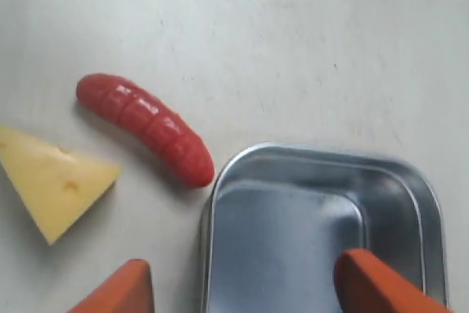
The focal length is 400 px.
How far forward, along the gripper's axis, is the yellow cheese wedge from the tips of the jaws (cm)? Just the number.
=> 8.9
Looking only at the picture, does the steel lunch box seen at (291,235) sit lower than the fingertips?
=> no
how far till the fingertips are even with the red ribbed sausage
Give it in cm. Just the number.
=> 12.8
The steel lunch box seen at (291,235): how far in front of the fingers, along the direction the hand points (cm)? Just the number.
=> 14.5
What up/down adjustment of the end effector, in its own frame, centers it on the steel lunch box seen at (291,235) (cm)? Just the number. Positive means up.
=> -6.2
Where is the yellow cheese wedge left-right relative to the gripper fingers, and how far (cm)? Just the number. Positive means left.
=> +10.0
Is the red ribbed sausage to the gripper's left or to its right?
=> left
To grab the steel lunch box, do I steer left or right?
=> right
